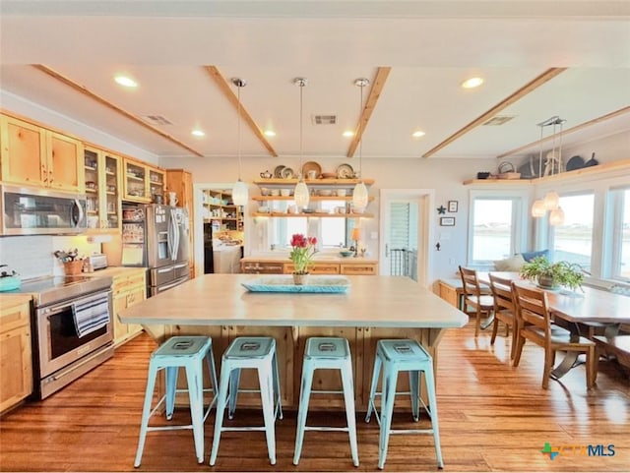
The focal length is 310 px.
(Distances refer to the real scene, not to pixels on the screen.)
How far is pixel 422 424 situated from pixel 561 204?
460cm

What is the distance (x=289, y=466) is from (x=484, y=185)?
521 cm

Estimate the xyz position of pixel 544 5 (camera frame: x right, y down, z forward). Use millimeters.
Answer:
(1124, -1132, 1506)

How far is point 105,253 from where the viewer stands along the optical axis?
4004 millimetres

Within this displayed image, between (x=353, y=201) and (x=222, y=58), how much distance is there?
5.92 feet

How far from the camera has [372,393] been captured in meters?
2.14

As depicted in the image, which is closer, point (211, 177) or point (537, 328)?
point (537, 328)

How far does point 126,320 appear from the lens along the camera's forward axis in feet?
5.83

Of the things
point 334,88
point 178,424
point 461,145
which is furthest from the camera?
point 461,145

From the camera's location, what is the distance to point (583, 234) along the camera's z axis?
4.52 metres

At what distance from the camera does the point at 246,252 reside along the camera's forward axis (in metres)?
5.44

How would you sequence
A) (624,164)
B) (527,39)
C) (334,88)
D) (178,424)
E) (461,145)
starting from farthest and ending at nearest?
1. (461,145)
2. (624,164)
3. (334,88)
4. (178,424)
5. (527,39)

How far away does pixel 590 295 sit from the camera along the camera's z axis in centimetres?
312

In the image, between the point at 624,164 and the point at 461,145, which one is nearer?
the point at 624,164

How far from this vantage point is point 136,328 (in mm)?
3807

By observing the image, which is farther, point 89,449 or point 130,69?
point 130,69

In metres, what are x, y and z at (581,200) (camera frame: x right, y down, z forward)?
(3.94, -0.54, 4.56)

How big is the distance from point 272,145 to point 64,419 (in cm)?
381

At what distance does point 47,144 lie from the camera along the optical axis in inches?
112

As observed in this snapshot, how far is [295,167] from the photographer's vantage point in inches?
214

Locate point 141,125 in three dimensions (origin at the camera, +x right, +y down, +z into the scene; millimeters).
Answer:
(-2084, -1335, 3693)

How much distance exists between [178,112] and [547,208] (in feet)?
14.5

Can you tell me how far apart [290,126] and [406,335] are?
2.70 metres
